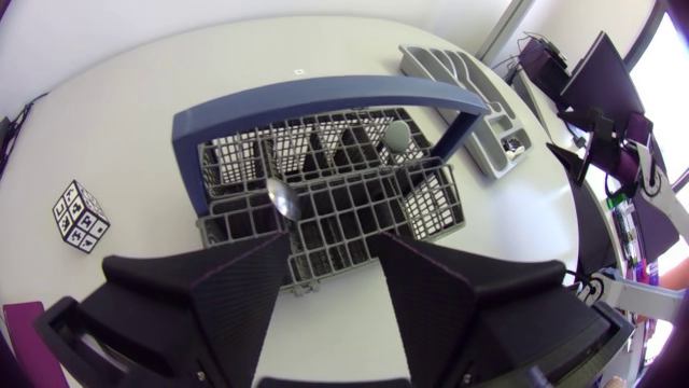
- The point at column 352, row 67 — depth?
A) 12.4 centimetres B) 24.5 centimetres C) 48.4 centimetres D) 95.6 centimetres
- C
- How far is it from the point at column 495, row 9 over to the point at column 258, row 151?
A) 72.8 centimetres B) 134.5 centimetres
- B
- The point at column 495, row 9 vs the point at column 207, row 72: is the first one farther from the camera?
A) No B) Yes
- B
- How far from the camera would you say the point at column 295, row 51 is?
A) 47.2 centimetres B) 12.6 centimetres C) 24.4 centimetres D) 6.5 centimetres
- A
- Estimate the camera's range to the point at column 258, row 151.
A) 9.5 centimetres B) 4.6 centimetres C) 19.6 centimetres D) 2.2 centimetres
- C
